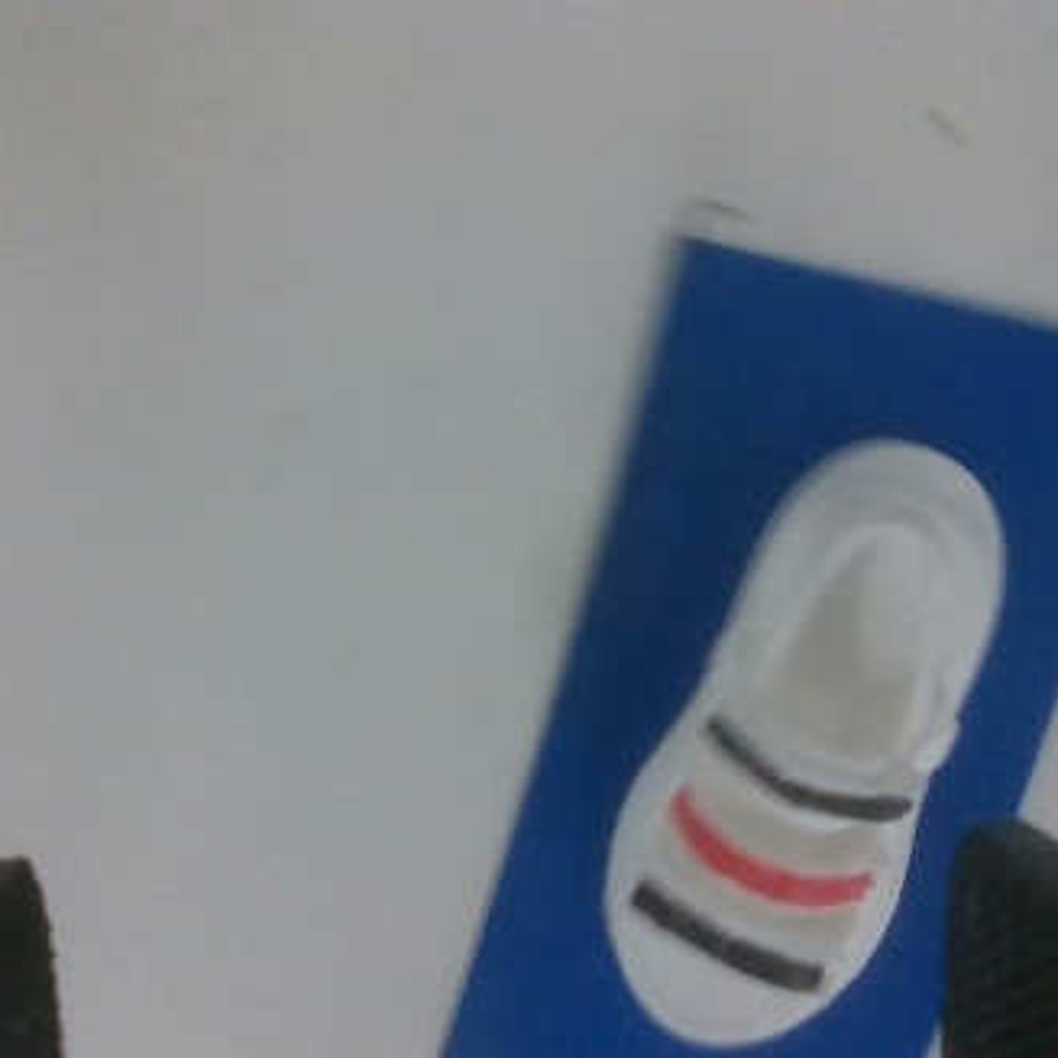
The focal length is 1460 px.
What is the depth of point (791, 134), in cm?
31.5
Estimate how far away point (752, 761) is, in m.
0.303
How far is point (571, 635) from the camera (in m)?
0.330
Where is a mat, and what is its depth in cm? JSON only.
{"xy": [577, 875], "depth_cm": 32.9}
